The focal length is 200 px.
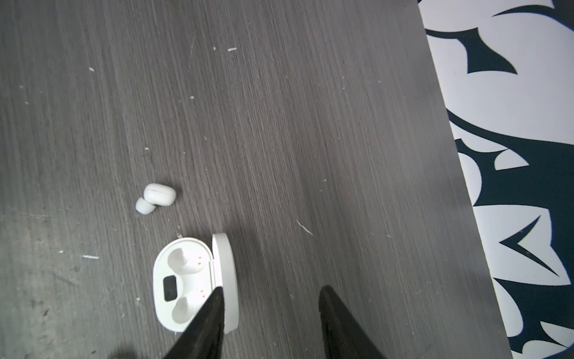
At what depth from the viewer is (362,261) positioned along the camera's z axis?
0.24 m

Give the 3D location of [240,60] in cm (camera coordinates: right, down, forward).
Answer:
(-3.5, -11.9, 21.1)

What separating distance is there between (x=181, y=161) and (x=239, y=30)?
15.0 cm

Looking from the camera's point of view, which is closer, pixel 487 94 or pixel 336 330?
pixel 336 330

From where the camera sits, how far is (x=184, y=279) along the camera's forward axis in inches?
5.69

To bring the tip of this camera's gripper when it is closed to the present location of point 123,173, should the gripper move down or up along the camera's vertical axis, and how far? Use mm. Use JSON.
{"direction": "up", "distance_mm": 57}

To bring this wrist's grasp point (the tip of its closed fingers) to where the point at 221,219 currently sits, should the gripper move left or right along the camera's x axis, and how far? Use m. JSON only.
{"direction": "left", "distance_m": 0.045}

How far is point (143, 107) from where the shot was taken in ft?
0.55

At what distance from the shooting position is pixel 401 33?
34.1 centimetres

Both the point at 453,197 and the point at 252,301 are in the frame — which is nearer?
the point at 252,301

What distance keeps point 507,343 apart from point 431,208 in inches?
10.31

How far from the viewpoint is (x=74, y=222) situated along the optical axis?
0.14 metres

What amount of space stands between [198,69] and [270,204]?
0.14m

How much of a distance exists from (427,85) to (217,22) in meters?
0.35

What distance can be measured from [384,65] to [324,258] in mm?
290

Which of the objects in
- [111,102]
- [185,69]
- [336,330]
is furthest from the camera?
[185,69]

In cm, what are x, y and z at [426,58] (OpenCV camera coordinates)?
(27.4, -20.8, 35.9)

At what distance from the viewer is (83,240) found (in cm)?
14.1

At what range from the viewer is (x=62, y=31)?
6.08 inches

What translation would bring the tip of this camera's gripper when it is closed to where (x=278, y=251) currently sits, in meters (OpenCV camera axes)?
(0.005, 0.013, 0.101)

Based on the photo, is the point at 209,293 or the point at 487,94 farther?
the point at 487,94

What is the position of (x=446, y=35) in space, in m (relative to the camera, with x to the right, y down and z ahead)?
(0.324, -0.256, 0.375)

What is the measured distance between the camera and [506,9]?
30.9 centimetres

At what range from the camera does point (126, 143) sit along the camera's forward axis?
160 millimetres

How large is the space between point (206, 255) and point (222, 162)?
78 mm

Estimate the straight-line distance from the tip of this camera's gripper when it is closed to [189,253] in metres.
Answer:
0.08

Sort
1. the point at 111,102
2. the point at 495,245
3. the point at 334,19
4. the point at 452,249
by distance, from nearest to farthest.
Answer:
the point at 111,102 < the point at 334,19 < the point at 452,249 < the point at 495,245
